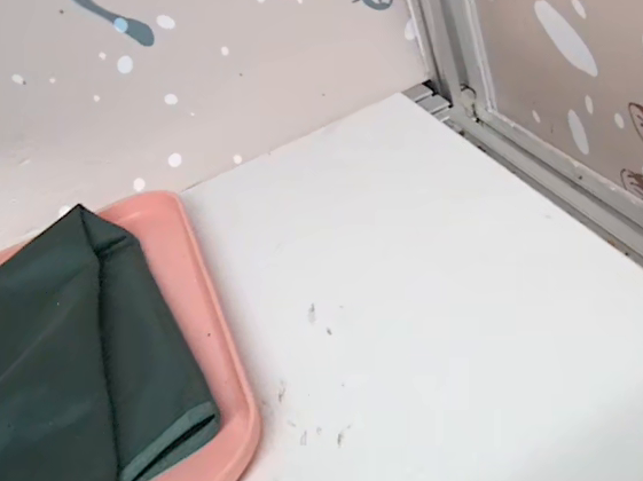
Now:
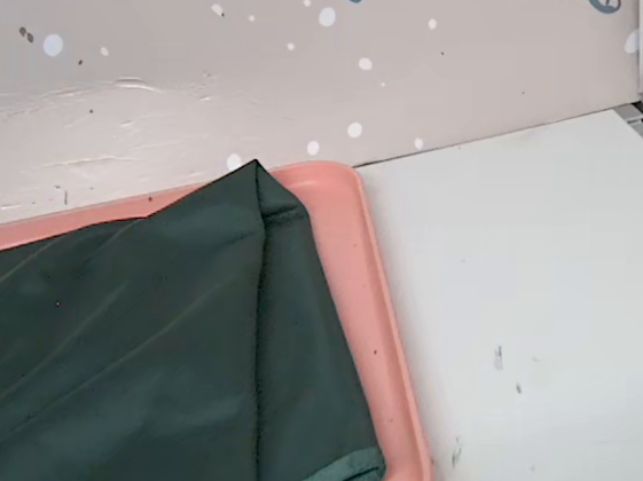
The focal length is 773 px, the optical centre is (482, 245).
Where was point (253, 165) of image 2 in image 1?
[78, 209]
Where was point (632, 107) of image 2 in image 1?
[421, 86]
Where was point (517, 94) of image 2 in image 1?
[318, 96]
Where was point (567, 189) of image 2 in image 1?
[363, 167]
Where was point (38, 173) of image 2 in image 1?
out of view
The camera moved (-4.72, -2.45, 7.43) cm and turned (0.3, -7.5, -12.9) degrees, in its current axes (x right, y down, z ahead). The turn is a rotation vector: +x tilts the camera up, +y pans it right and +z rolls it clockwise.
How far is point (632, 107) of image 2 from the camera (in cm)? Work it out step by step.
Match in image 1: (421, 86)
Lens distortion: small, but non-square pixels can throw off triangulation
Estimated depth ≈ 56.8 cm
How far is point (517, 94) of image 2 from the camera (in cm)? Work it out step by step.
Match in image 1: (318, 96)
Lens distortion: small, but non-square pixels can throw off triangulation
Estimated depth ≈ 54.3 cm
